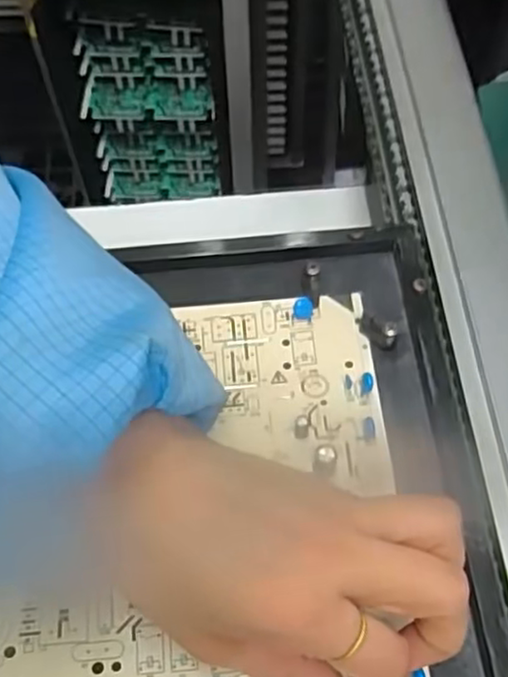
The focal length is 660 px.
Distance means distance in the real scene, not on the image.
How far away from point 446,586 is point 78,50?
650 millimetres

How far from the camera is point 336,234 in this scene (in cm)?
35.6

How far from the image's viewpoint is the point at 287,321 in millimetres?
338

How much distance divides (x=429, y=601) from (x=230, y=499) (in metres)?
0.071

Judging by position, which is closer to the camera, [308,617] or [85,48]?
[308,617]

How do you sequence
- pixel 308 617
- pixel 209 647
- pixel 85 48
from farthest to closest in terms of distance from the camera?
1. pixel 85 48
2. pixel 209 647
3. pixel 308 617

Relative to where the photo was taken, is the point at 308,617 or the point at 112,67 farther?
the point at 112,67

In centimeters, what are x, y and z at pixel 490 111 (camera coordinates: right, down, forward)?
(13.4, -12.2, 40.7)

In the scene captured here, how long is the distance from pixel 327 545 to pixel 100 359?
0.291 feet

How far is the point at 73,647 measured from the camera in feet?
0.814

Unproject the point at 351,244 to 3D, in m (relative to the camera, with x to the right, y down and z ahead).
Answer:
(0.050, -0.044, 0.357)

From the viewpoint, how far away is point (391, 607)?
200 millimetres

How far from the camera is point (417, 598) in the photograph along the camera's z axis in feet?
0.644

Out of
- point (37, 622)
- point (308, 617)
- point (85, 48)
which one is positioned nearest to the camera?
point (308, 617)

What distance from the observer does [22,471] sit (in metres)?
0.195

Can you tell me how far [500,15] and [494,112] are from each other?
39.2 cm

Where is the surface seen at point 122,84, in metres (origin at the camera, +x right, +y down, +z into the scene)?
(-0.129, -0.240, 0.723)

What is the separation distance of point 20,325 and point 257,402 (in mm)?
138

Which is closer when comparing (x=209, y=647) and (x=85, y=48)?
(x=209, y=647)

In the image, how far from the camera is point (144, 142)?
0.766m

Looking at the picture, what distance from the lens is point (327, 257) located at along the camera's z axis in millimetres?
358

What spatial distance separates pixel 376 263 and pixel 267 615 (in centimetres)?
21.6

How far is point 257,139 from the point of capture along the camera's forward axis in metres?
0.941
